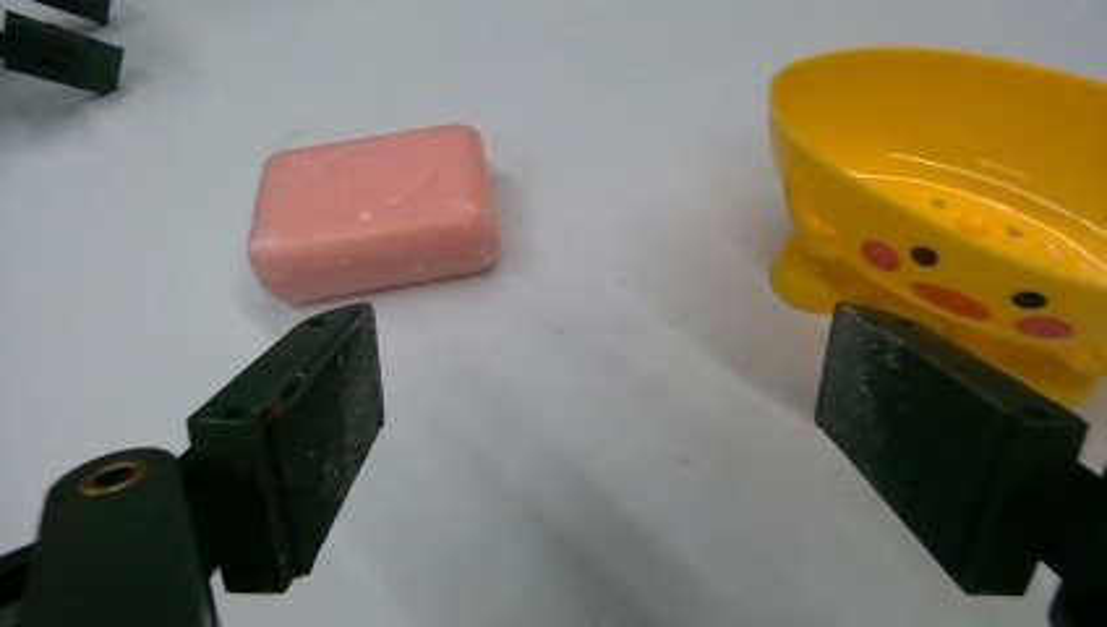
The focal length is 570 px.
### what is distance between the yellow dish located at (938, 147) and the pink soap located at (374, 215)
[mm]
Approx. 169 mm

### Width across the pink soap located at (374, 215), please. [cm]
Approx. 5.2 cm

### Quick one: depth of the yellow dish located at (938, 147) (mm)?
Approx. 165 mm

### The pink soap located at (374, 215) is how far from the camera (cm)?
Approx. 17.5 cm

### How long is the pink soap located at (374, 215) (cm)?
Approx. 7.4 cm

